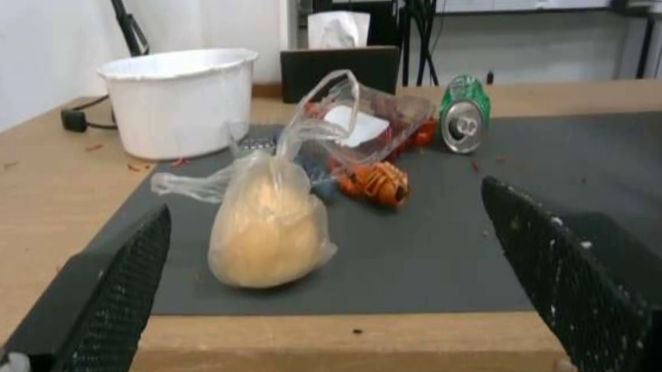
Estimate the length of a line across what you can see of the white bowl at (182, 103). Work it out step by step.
True size ≈ 18.5 cm
Opposite edges: (114, 112), (251, 96)
Size in the image = √((251 - 114)² + (112 - 96)²) = 138 px
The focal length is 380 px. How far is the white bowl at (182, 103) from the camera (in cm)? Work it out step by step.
Distance from the camera = focal length × true size / size in the image = 380 × 18.5 / 138 = 50.9 cm
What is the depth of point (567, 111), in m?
0.631
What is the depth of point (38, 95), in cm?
88.5
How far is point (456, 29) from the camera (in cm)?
265.2
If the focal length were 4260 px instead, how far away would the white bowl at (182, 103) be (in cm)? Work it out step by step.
Distance from the camera = focal length × true size / size in the image = 4260 × 18.5 / 138 = 571.1 cm
